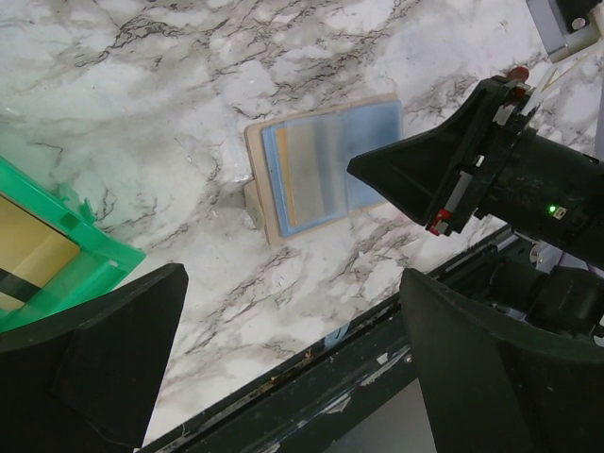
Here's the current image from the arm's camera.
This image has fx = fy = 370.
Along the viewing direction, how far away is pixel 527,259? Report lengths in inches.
22.2

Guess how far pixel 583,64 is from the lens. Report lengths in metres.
0.514

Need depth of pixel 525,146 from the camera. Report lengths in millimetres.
217

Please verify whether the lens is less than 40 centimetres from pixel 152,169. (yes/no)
Yes

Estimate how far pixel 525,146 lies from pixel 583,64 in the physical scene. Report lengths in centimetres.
43.5

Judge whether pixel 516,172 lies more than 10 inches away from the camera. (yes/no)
No

